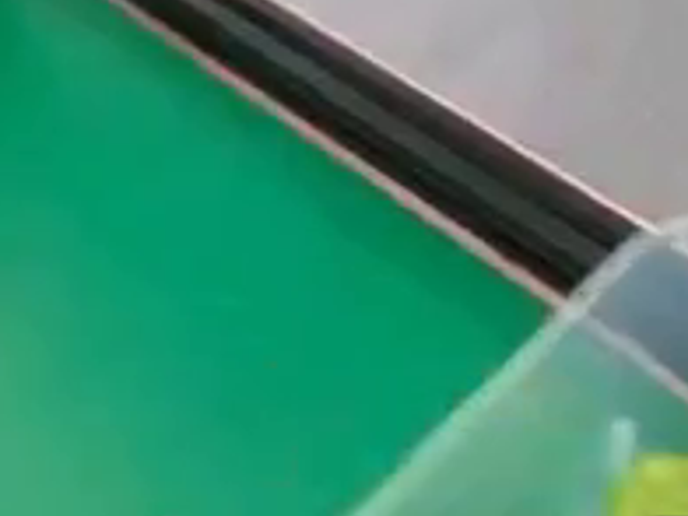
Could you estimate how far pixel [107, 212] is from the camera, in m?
0.365 meters
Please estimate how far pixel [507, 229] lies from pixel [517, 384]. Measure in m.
0.117 meters
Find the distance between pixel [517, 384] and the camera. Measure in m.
0.218 meters
